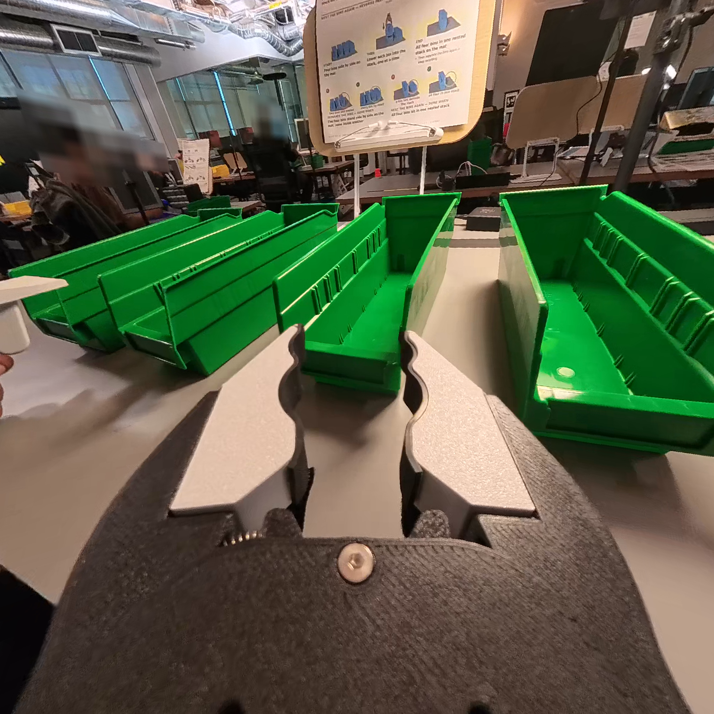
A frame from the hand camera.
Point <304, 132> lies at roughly 3.503 metres from the camera.
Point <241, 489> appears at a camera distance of 0.065 metres.
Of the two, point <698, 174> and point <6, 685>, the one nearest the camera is point <6, 685>.
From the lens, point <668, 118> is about 1.555 metres away.
